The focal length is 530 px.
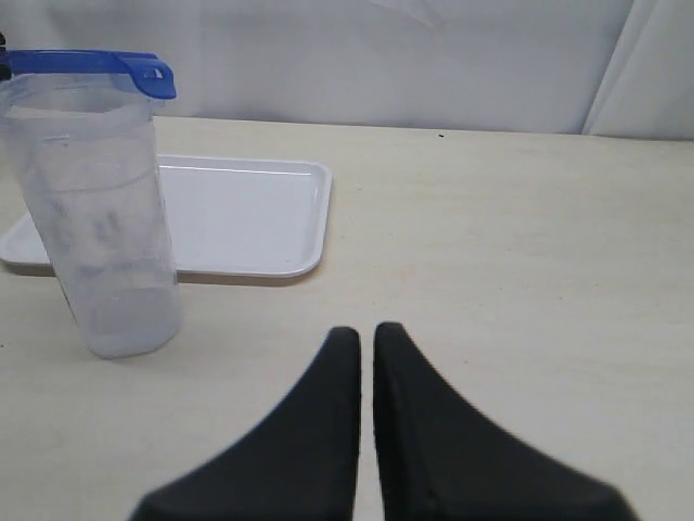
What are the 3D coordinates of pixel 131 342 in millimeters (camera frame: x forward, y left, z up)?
(362, 144, -70)

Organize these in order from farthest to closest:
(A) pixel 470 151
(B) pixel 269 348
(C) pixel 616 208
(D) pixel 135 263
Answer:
(A) pixel 470 151 → (C) pixel 616 208 → (B) pixel 269 348 → (D) pixel 135 263

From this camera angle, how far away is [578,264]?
1.594 feet

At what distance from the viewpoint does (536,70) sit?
697 millimetres

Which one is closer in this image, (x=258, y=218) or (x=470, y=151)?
(x=258, y=218)

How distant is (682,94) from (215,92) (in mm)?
618

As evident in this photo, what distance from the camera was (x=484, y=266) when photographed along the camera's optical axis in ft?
1.56

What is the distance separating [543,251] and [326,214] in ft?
0.68

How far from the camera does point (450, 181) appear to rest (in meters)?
0.61

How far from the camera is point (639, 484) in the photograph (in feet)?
1.01

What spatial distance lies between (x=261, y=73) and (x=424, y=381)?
2.194ft

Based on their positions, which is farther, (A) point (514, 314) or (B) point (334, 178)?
(B) point (334, 178)

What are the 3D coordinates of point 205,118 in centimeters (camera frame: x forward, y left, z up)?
(73.2, 19.1, 16.4)

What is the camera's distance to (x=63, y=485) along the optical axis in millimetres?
293

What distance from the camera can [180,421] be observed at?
12.97 inches

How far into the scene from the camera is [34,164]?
0.898 ft

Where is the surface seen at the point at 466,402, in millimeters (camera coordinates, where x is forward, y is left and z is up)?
(82, -19, -25)

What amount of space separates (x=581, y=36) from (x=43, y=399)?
686 mm

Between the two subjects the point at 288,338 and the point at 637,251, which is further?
the point at 637,251

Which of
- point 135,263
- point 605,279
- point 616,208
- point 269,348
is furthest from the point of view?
point 616,208

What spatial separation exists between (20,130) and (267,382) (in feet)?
0.67

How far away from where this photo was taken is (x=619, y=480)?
0.31 meters

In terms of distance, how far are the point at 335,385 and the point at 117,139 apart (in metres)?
0.23
